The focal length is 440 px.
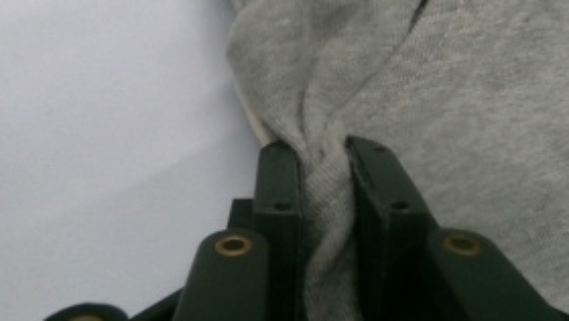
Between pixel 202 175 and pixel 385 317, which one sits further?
pixel 202 175

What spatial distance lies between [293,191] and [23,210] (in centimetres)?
7.2

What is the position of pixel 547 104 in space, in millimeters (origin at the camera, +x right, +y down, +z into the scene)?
(61, -13, 102)

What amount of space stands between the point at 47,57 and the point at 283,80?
0.072 m

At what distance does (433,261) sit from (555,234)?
4.4 centimetres

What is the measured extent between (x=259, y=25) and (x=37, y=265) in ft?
0.248

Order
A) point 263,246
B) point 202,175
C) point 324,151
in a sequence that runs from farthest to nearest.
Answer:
point 202,175, point 324,151, point 263,246

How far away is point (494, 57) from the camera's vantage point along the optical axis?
0.106 meters

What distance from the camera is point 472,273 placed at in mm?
61

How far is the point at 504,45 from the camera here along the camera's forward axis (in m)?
0.108

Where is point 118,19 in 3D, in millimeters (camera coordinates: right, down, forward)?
(-49, -42, 129)

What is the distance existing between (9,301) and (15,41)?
7.2 cm

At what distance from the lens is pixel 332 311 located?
82mm

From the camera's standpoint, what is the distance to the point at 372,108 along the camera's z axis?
98mm

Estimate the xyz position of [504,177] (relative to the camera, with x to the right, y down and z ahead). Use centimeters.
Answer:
(4.7, 0.4, 9.4)

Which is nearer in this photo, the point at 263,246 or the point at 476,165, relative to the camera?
the point at 263,246

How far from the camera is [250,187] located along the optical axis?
4.48 inches

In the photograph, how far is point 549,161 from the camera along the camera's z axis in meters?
0.096

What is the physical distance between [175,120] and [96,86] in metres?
0.024

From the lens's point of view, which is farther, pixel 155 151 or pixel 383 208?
pixel 155 151

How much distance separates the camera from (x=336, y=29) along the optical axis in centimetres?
10.4

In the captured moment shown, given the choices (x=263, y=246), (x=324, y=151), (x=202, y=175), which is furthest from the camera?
(x=202, y=175)

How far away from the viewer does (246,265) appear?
0.062m
